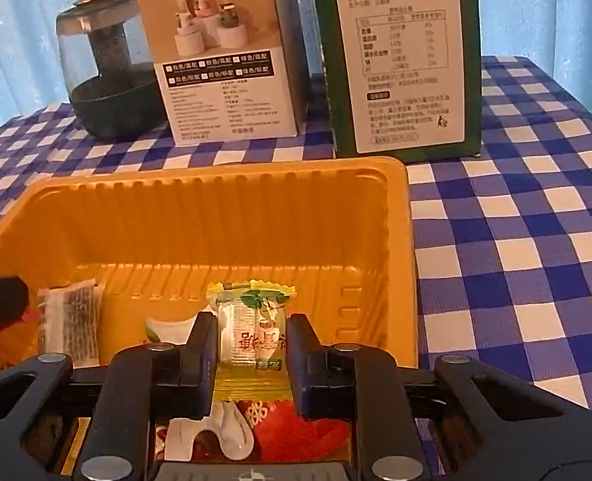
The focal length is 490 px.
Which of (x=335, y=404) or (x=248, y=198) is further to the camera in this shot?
(x=248, y=198)

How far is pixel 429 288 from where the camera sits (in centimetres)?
30.3

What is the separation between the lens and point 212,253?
1.104 feet

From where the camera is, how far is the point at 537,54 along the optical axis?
1.984 feet

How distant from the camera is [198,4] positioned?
1.367 feet

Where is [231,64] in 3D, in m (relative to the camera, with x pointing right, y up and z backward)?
(-0.060, 0.168, -0.451)

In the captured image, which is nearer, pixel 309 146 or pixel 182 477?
pixel 182 477

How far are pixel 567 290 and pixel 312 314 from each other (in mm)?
163

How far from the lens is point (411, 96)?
378mm

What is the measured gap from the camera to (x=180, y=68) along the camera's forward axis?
1.508 feet

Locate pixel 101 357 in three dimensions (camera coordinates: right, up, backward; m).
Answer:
(-0.121, -0.076, -0.292)

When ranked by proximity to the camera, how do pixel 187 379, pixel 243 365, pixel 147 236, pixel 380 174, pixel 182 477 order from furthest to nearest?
pixel 147 236 > pixel 380 174 > pixel 243 365 > pixel 187 379 > pixel 182 477

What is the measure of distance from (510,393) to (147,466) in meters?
0.06

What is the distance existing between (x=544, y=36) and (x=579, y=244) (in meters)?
0.43

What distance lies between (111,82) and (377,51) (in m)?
0.34

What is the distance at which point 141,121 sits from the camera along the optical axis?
54.0 centimetres

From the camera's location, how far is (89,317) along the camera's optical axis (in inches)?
11.62

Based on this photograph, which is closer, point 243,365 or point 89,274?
point 243,365

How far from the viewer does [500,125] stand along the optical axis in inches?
17.66

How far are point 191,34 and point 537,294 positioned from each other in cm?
37.3

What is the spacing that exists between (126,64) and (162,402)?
0.53 m

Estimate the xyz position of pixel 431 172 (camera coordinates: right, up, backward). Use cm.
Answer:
(11.3, 5.5, -40.0)

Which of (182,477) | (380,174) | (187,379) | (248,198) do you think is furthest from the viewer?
(248,198)
